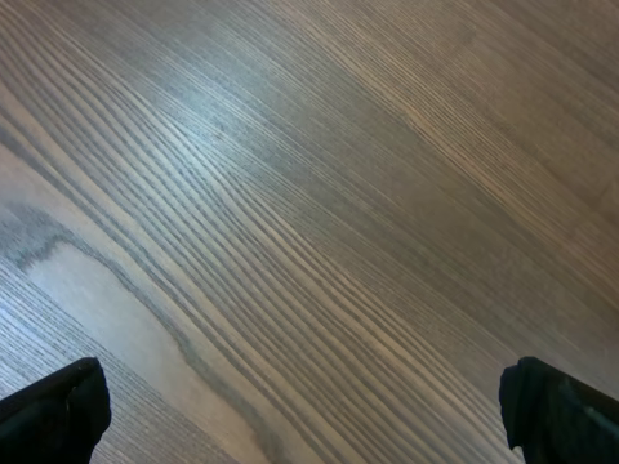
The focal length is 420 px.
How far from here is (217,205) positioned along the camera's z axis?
12.24 inches

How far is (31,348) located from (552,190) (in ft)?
1.333

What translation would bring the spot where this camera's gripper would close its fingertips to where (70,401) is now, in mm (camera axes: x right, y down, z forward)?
(-47, 0, -13)

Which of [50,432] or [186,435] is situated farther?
[186,435]

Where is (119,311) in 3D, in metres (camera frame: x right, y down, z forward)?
(-0.135, 0.056, 0.297)

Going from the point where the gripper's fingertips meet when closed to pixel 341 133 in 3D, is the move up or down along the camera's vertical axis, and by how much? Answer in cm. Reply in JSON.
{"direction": "up", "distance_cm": 11.0}

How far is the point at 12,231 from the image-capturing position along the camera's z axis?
29.9 centimetres

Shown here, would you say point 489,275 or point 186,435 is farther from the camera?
point 489,275

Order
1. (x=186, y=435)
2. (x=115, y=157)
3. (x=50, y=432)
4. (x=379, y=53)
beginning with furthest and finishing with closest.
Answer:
(x=379, y=53) > (x=115, y=157) > (x=186, y=435) > (x=50, y=432)

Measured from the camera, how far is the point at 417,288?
1.027ft

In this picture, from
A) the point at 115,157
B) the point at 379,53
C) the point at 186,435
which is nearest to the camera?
the point at 186,435

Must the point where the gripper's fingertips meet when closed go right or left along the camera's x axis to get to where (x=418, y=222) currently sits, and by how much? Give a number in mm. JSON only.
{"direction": "right", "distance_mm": 83}

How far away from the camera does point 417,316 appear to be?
31.0 cm

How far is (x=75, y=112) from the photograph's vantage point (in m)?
0.313

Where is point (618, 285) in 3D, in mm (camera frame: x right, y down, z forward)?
(244, 42, 325)

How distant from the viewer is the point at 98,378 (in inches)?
3.73

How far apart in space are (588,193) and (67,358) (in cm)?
41.4

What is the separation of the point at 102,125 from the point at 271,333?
0.653 feet

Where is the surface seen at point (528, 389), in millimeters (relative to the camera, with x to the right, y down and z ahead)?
(47, 34, 89)

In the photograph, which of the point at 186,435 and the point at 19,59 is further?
the point at 19,59

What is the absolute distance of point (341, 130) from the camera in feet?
1.065

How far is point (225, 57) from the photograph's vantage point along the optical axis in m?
0.326

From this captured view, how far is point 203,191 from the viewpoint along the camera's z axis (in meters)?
0.312

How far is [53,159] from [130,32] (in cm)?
11.4

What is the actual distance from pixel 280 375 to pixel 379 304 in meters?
0.088

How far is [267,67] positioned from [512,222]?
0.227 metres

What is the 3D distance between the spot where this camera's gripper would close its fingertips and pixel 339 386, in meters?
0.220
